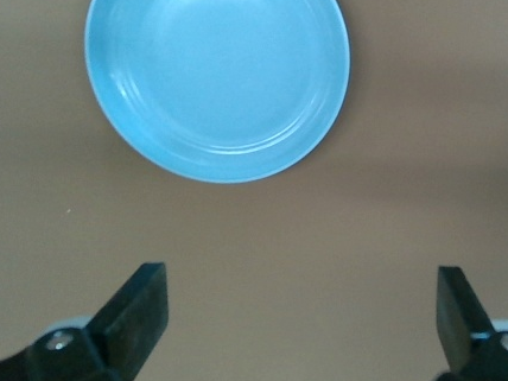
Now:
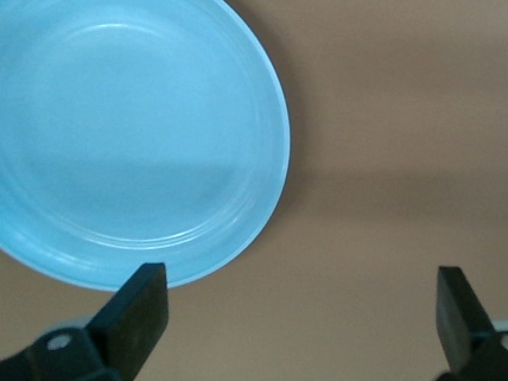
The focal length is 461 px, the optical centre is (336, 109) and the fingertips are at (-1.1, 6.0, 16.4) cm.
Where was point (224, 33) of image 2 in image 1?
out of view
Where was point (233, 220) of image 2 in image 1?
[297, 133]
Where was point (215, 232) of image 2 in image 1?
[281, 143]
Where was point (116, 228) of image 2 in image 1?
[207, 137]
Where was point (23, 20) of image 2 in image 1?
out of view
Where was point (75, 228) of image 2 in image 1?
[178, 136]
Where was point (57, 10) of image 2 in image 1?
out of view
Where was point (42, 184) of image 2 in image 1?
[158, 100]
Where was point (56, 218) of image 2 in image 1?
[166, 128]
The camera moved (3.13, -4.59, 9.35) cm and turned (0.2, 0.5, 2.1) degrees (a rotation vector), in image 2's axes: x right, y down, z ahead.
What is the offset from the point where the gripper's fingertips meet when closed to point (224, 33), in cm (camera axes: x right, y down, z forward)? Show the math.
Match in image 1: out of view, so can't triangulate
Depth ≈ 25.2 cm
Right of the camera = (x − centre x) × depth / focal length = (224 − 336) × 25.2 / 461 = -6.1 cm
Down from the camera = (y − centre y) × depth / focal length = (33 − 109) × 25.2 / 461 = -4.2 cm
Offset = (right, down, depth) − fingertips = (-6.1, -4.2, 25.2) − (-1.1, 6.0, 16.4) = (-5.0, -10.2, 8.8) cm
If I closed now, would that point be between the fingertips? no
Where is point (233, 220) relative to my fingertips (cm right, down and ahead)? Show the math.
Match in image 1: (297, 133)
Lens distortion: small
Corrected for the turn = (297, 133) rotated by (-0.2, -0.5, -2.1) degrees = (294, 136)
Disparity in y = 136 − 220 = -84 px
Pixels from centre = 136 − 109 = 27 px
Depth = (focal length × move down − pixels from centre × move ahead) / disparity = (461 × (-4.59) − 27 × 9.35) / (-84) = (-2115.99 − 252.45) / (-84) = -2368.44 / (-84) = 28.2 cm
Right of the camera = (x − centre x) × depth / focal length = (233 − 336) × 28.2 / 461 = -6.3 cm
Down from the camera = (y − centre y) × depth / focal length = (220 − 109) × 28.2 / 461 = 6.8 cm
Offset = (right, down, depth) − fingertips = (-6.3, 6.8, 28.2) − (-1.1, 6.0, 16.4) = (-5.2, 0.8, 11.8) cm
If I closed now, would that point be between the fingertips? no
